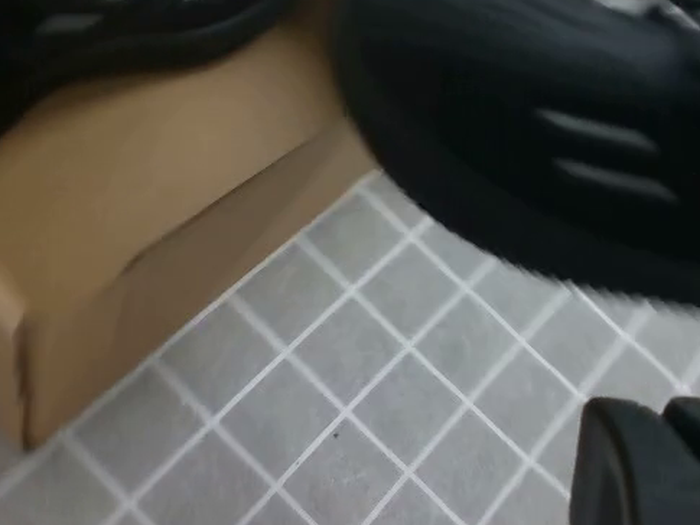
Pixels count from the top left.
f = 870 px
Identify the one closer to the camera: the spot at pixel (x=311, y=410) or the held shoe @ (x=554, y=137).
The held shoe @ (x=554, y=137)

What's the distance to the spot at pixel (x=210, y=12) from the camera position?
Approximately 42.7 cm

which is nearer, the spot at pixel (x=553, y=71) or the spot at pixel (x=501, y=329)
The spot at pixel (x=553, y=71)

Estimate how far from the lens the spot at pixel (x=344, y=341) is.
Approximately 41.7 cm

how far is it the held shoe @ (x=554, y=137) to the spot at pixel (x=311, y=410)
Approximately 21.6 cm

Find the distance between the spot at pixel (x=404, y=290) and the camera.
Approximately 44.0 cm

